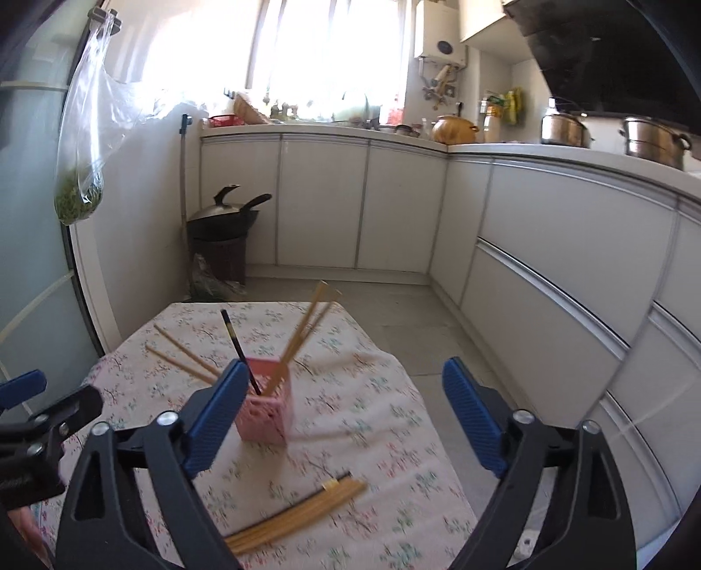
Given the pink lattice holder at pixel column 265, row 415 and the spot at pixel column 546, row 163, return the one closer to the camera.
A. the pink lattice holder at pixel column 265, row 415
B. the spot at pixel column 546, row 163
A
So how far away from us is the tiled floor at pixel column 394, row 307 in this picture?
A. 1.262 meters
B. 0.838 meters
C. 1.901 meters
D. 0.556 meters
A
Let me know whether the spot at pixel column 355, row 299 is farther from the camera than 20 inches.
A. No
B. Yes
B
